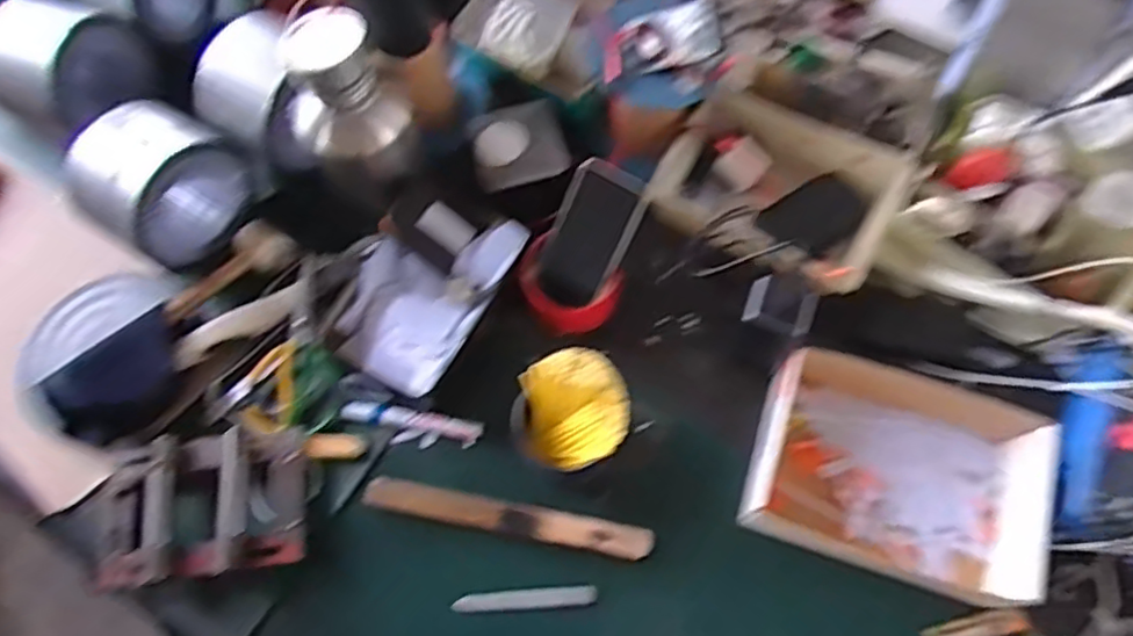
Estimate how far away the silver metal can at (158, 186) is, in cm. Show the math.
Endpoints: (83, 129), (237, 230)
Real span ≈ 19.9 cm
Apparent span = √((237 - 83)² + (230 - 129)²) = 184 px
Focal length ≈ 720 px
Depth = focal length × real span / apparent span = 720 × 19.9 / 184 = 77.9 cm
